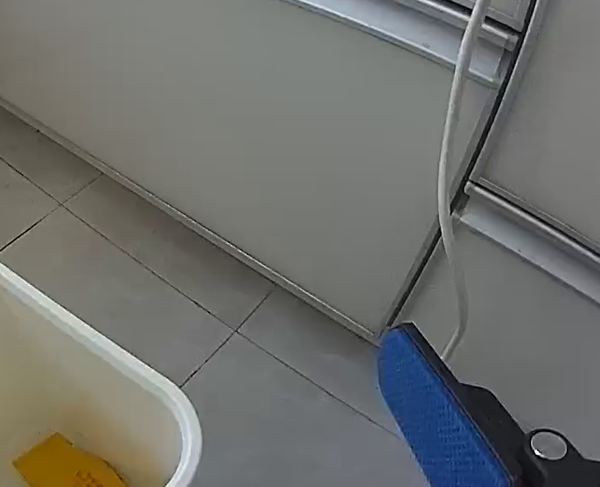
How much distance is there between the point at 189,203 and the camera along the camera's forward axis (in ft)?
1.827

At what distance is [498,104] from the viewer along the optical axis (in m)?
0.310

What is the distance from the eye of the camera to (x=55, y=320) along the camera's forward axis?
0.934 ft

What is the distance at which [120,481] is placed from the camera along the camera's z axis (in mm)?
454

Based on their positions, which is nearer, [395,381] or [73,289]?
[395,381]

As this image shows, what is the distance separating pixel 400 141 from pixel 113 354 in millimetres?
231

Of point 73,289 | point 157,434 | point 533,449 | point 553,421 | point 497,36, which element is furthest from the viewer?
point 73,289

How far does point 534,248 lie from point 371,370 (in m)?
0.290

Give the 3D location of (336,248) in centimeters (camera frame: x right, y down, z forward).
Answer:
(3.2, 0.5, 47.3)

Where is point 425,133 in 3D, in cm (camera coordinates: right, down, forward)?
(8.6, -7.0, 34.9)

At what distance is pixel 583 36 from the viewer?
0.821ft

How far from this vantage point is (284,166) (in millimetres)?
442

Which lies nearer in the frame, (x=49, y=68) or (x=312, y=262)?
(x=312, y=262)

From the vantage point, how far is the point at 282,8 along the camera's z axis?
0.342 m

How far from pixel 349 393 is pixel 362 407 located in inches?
0.85

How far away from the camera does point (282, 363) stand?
0.588 m

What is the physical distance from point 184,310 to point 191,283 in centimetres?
3.8
